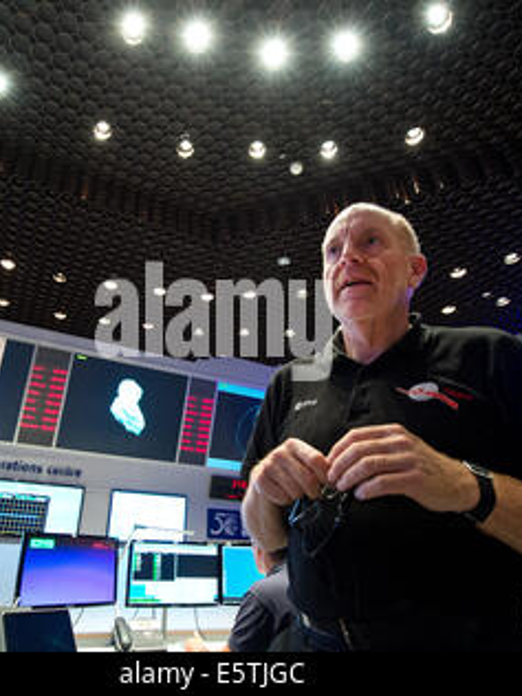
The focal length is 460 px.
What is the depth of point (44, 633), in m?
2.170
